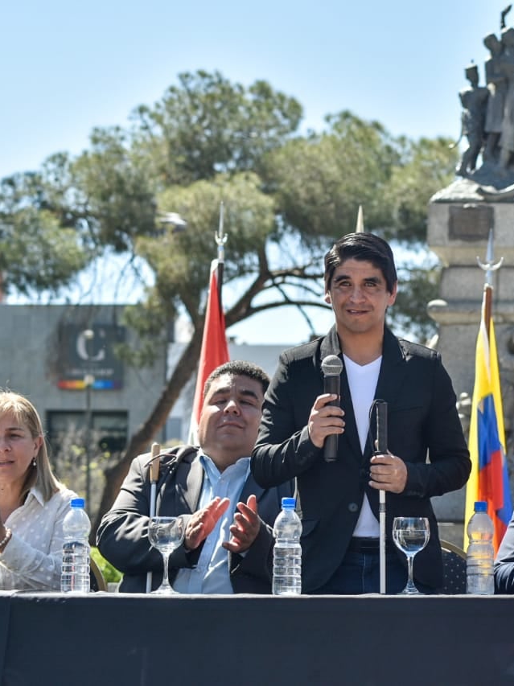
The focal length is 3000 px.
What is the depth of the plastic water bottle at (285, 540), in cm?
900.5
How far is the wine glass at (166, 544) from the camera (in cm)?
920.5
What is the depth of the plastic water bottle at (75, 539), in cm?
942.1
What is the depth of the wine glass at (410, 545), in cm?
892.8
